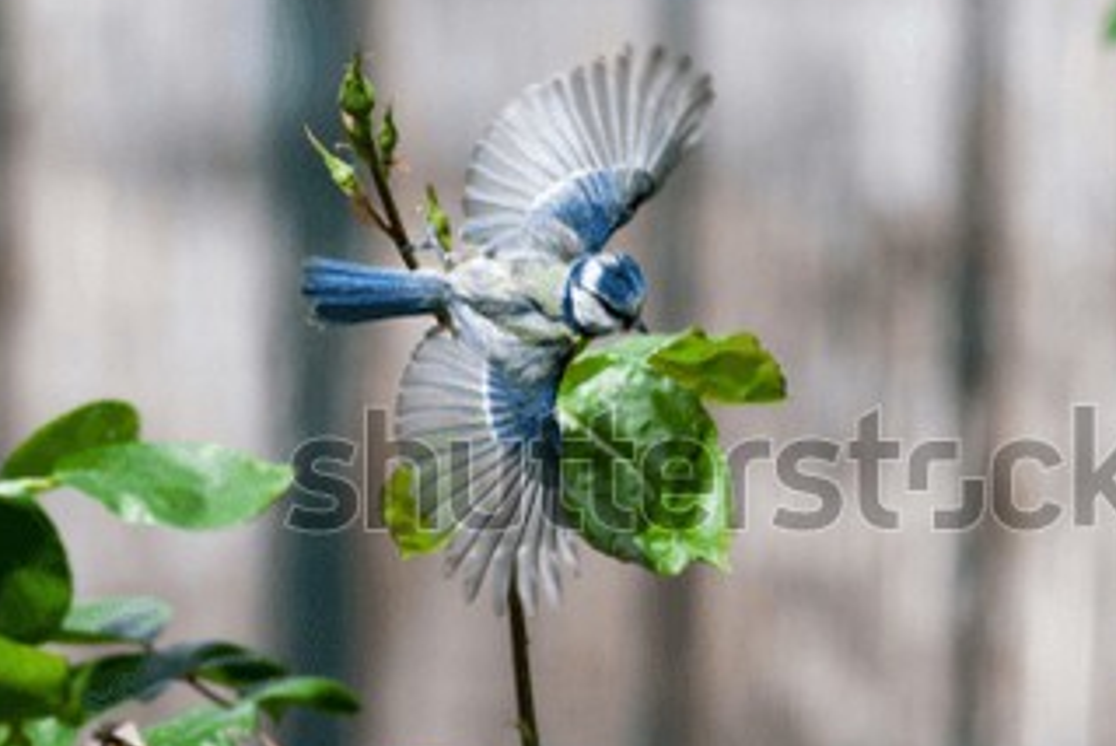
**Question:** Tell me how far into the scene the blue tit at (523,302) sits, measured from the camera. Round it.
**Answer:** 110 cm or so.

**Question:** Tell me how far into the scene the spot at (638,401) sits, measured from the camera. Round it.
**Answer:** 103 cm or so.

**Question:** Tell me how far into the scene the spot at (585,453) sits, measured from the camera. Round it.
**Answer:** 104 cm or so.

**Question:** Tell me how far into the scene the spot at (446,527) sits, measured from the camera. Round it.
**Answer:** 107 cm or so.

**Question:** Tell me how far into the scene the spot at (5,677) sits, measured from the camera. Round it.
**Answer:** 120 cm or so.

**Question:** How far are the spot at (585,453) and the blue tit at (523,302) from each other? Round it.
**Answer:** It comes to 8 cm.

